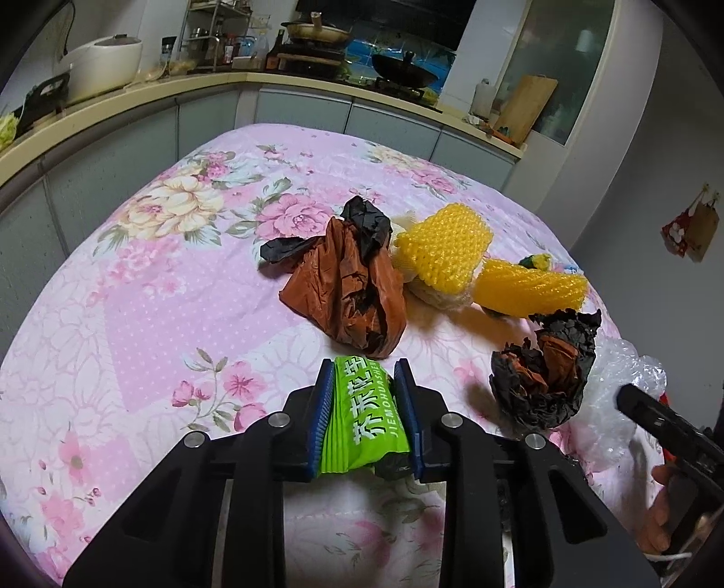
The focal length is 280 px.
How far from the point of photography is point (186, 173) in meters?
0.236

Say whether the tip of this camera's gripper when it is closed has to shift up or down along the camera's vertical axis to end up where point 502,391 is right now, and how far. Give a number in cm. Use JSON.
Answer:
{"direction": "down", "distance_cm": 2.0}

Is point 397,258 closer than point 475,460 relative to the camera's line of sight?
No

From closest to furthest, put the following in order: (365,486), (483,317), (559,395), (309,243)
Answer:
(365,486) < (559,395) < (309,243) < (483,317)

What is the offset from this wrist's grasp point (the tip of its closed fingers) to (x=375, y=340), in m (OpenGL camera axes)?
(0.007, 0.014, -0.012)

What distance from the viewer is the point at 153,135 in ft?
1.326

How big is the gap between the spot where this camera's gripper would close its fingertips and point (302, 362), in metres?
0.033

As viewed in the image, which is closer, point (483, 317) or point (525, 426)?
point (525, 426)

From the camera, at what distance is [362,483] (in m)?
0.105

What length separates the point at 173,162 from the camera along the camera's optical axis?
541mm

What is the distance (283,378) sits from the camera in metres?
0.132

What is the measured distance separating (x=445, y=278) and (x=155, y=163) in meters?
0.685

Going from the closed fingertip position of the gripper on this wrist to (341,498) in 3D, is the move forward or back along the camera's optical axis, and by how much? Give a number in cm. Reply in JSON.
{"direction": "back", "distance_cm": 3.3}

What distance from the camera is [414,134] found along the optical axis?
3.050 feet

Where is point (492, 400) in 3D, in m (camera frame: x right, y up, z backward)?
(0.083, -0.063, -0.156)

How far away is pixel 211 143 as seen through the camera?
1.006 ft

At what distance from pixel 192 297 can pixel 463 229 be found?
17.9 centimetres

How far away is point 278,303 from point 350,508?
0.120 meters

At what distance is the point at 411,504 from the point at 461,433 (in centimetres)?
6.6

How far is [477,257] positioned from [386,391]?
0.111 metres

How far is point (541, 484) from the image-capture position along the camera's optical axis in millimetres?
45

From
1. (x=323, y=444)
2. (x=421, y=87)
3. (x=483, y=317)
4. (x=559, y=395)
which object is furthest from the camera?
(x=421, y=87)

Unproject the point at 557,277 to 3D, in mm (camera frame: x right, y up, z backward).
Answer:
(127, 15, -149)

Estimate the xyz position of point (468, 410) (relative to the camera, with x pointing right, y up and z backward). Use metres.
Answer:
(0.062, -0.064, -0.146)

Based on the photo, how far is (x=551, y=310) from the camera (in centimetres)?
15.4

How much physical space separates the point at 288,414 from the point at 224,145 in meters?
0.372
